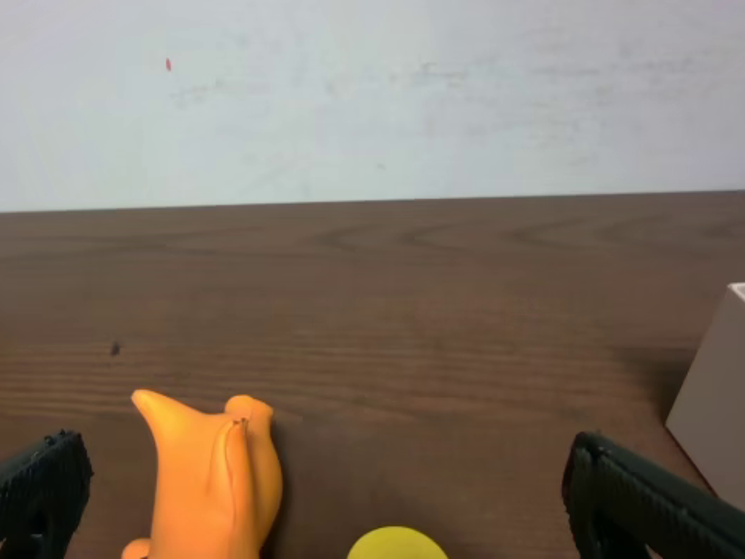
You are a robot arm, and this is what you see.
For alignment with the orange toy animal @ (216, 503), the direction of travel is left.
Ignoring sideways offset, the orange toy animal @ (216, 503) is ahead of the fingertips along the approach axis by 0.072 metres.
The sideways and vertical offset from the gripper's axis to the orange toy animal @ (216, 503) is 0.041 metres left and 0.098 metres down.
